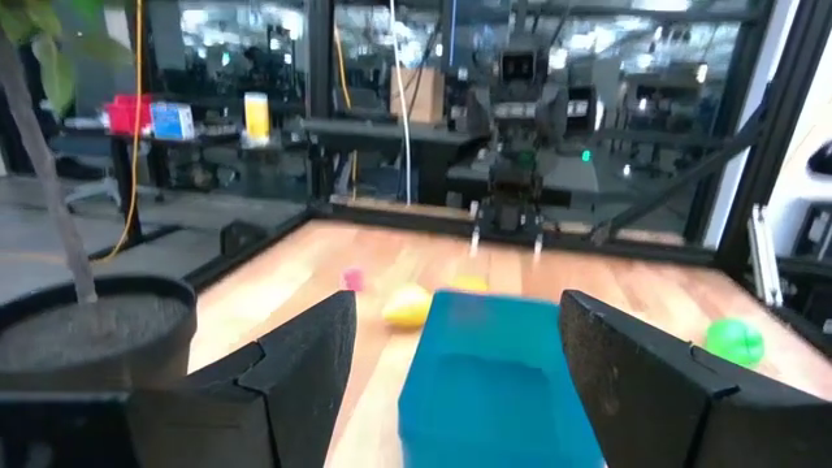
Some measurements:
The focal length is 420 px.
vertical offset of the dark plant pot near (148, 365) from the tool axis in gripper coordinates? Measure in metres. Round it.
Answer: 0.10 metres down
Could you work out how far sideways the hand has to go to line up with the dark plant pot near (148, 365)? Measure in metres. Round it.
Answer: 0.18 metres left
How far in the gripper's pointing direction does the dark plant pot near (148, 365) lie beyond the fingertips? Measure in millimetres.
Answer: 115 millimetres
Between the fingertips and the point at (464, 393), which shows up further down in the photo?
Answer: the point at (464, 393)
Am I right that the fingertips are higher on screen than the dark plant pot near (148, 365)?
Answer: yes
